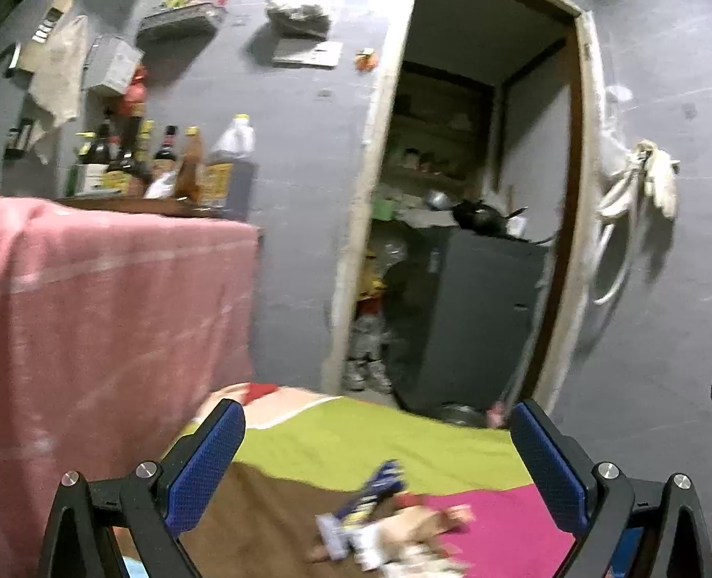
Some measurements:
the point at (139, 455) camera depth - 254 millimeters
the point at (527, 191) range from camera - 1430 millimeters
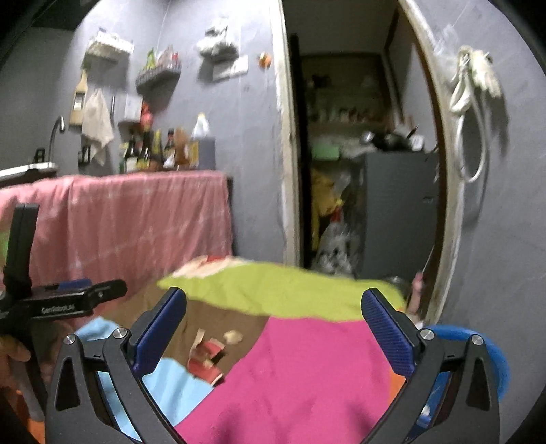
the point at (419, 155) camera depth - 899 millimeters
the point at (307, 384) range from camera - 168 millimeters
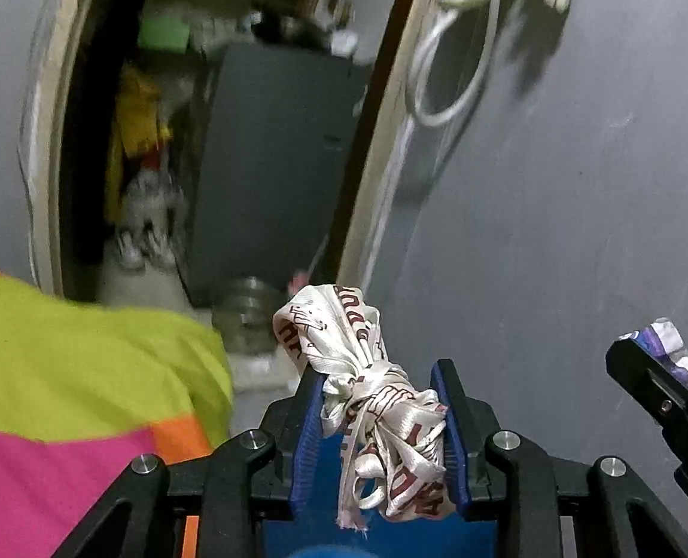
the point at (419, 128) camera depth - 749 millimeters
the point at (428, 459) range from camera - 85 millimeters
